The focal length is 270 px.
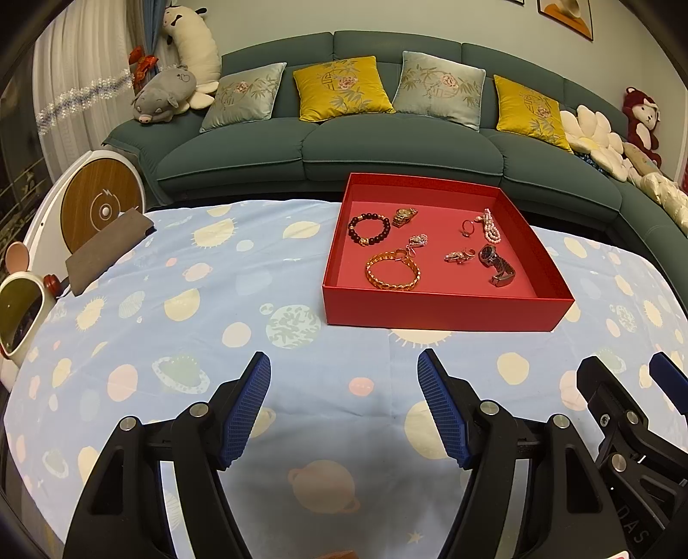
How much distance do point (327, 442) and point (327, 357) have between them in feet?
0.241

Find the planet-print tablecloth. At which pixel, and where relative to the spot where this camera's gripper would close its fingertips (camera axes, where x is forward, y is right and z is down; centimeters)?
[207,309], offset (12.8, -14.8, -1.3)

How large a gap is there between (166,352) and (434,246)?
33.2cm

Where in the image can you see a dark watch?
[497,265]

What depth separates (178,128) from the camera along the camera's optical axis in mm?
953

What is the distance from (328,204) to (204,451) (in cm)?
39.0

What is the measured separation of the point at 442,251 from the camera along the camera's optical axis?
0.313 m

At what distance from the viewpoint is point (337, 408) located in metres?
0.187

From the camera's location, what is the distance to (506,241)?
1.076ft

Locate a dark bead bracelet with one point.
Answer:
[369,229]

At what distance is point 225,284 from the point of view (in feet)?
0.932

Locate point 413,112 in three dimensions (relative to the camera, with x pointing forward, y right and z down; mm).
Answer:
(990, 310, -802)

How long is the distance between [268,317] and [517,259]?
31.5 centimetres

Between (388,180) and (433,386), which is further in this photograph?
(388,180)

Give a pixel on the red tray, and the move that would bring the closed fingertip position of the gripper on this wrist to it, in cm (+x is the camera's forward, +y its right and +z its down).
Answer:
[447, 311], offset (8.1, 8.6, -1.6)

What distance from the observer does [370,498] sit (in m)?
0.137

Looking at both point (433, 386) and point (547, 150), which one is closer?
point (433, 386)

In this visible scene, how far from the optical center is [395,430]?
17.3 cm

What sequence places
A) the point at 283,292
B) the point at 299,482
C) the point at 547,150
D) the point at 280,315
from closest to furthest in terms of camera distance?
the point at 299,482
the point at 280,315
the point at 283,292
the point at 547,150

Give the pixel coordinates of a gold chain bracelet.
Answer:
[392, 272]

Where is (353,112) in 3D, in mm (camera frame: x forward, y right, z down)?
(972, 34, -762)

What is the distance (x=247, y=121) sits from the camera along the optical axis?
1.023 m
